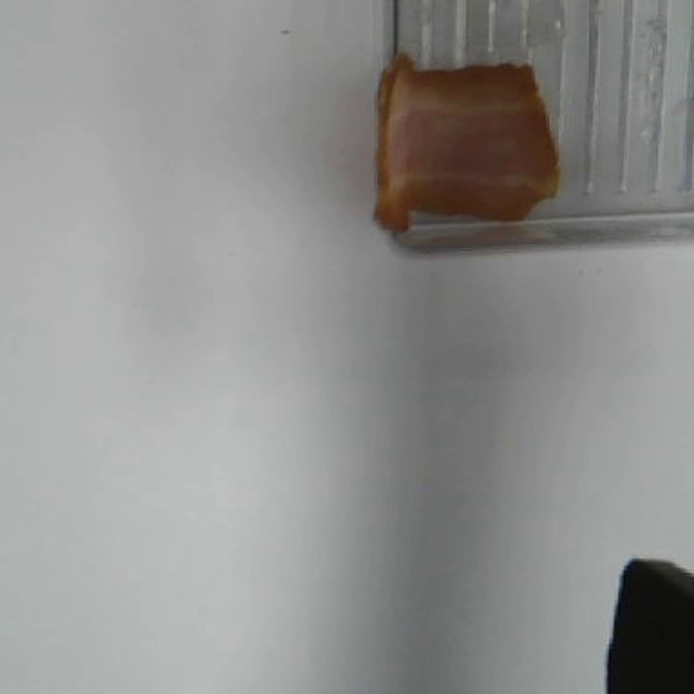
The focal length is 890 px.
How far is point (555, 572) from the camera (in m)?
0.331
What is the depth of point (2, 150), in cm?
31.1
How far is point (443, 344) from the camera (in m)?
0.317
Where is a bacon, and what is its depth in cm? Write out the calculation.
Position in the image: (467, 149)
Edges: (379, 142), (554, 145)
Size in pixels = sqrt((554 - 379)^2 + (145 - 142)^2) = 175 px
Real size ≈ 5.8 cm
Depth = focal length * real size / size in pixels = 890 * 5.8 / 175 = 29.5 cm
